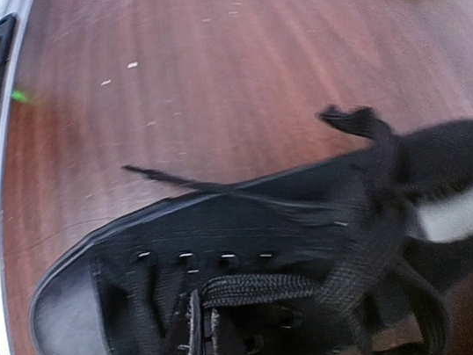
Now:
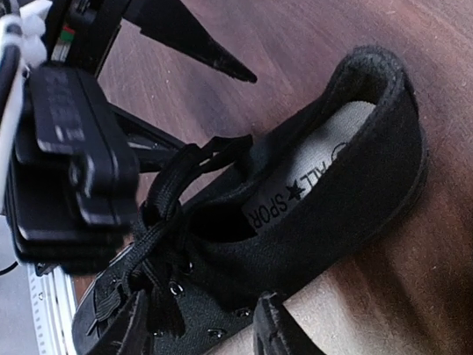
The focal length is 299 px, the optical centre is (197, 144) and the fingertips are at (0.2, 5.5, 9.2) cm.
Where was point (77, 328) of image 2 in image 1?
[51, 310]
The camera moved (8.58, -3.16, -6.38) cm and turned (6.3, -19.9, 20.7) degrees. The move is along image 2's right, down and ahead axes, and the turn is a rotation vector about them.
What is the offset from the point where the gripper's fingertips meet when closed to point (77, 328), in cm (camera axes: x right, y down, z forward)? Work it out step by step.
In image 1: (51, 310)
Lens distortion: too large to triangulate
Depth: about 16.8 cm
Right of the camera: about -8.3 cm
Down from the camera: about 12.7 cm
From the fingertips = (right, down, depth) - fingertips = (-8.3, 12.7, 16.8) - (0.2, 5.5, 9.2) = (-8.5, 7.2, 7.6) cm
Is that point where the fingertips would close? no
